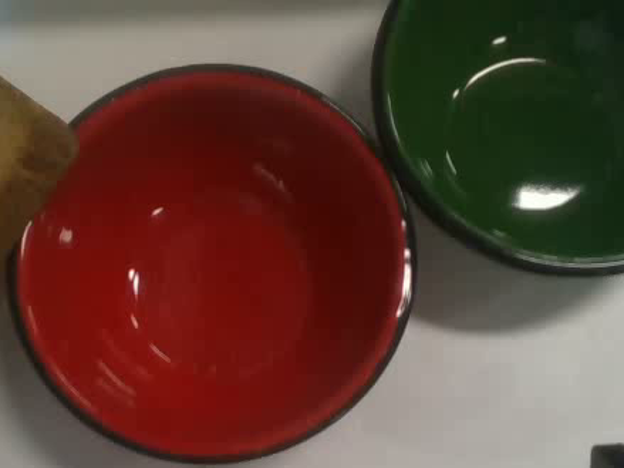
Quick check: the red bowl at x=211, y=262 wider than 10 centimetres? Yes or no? yes
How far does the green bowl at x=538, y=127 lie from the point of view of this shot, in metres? about 0.385 metres
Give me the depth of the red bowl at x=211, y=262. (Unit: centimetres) about 37.8 centimetres
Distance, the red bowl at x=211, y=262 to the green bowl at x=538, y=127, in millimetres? about 157 millimetres
